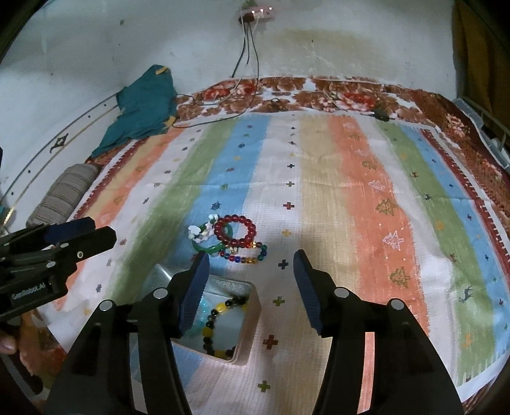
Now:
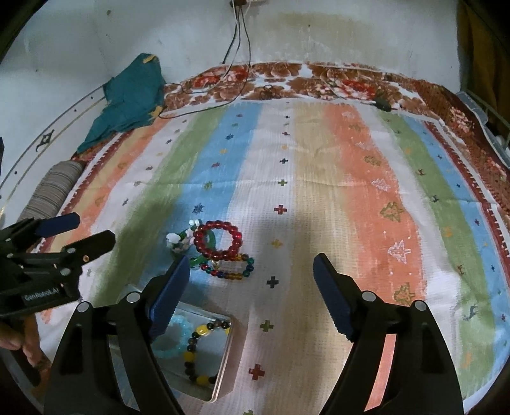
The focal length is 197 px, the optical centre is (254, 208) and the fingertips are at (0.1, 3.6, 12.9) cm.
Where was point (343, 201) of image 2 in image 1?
[343, 199]
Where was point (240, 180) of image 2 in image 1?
[253, 182]
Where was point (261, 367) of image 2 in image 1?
[274, 337]
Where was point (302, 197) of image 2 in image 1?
[307, 195]
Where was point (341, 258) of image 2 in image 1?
[342, 244]
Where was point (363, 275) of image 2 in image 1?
[361, 259]
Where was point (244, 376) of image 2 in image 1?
[259, 346]
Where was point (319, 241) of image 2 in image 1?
[323, 231]
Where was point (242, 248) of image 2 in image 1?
[257, 237]
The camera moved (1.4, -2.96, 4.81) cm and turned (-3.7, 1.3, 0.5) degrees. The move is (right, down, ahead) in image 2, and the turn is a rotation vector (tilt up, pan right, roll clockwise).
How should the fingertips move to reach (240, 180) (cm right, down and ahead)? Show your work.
Match in image 1: (253, 182)
Lens distortion: small
Corrected for the turn = (253, 182) rotated by (3.7, -1.3, -0.5) degrees = (248, 169)
Parallax in y = 169 − 180 = -11 px
Pixels from centre = 169 − 208 = -39 px
Depth = (focal length × move down − pixels from centre × move ahead) / parallax = (197 × (-2.96) − (-39) × 4.81) / (-11) = (-583.12 − (-187.59)) / (-11) = -395.53 / (-11) = 36.0 cm
Right of the camera = (x − centre x) × depth / focal length = (240 − 254) × 36.0 / 197 = -2.6 cm
Down from the camera = (y − centre y) × depth / focal length = (180 − 208) × 36.0 / 197 = -5.1 cm
Offset = (right, down, depth) − fingertips = (-2.6, -5.1, 36.0) − (0.1, 3.6, 12.9) = (-2.7, -8.7, 23.1) cm
Would the fingertips close on that exact spot? no
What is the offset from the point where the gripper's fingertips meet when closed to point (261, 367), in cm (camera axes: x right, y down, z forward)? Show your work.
Match in image 1: (274, 337)
Lens distortion: too large to triangulate
Estimated depth ≈ 16.2 cm
Right of the camera ≈ 0.7 cm
Down from the camera ≈ 17.3 cm
Offset = (right, down, depth) − fingertips = (0.7, 17.3, 16.2) − (0.1, 3.6, 12.9) = (0.6, 13.7, 3.3) cm
Would the fingertips close on that exact spot? no
